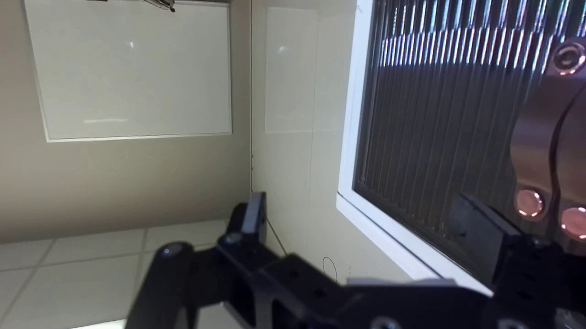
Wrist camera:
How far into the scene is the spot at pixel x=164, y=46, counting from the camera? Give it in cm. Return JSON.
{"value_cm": 240.5}
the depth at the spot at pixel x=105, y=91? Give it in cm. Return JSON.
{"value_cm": 241.1}
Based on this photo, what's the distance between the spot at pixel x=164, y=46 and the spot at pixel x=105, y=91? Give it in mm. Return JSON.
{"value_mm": 528}
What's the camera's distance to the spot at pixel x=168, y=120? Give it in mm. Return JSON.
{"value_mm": 2587}
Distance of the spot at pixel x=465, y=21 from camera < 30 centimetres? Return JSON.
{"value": true}
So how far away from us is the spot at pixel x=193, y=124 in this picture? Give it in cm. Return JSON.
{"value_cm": 264.5}
